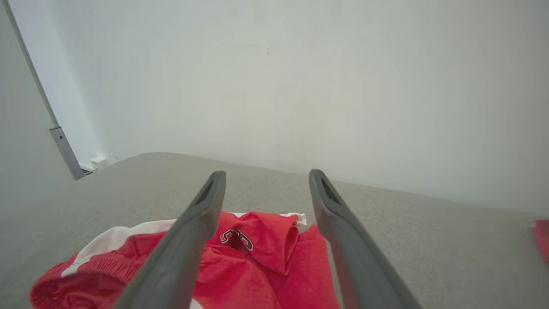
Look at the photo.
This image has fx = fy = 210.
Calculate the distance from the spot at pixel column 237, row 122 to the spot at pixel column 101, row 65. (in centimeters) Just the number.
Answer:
65.5
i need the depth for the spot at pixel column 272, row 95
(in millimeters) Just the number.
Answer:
564
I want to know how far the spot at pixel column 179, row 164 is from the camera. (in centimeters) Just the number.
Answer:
53.5
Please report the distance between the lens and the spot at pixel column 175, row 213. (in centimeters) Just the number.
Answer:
33.6
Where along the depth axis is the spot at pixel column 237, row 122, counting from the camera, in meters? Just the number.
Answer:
0.644
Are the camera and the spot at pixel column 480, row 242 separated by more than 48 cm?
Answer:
No
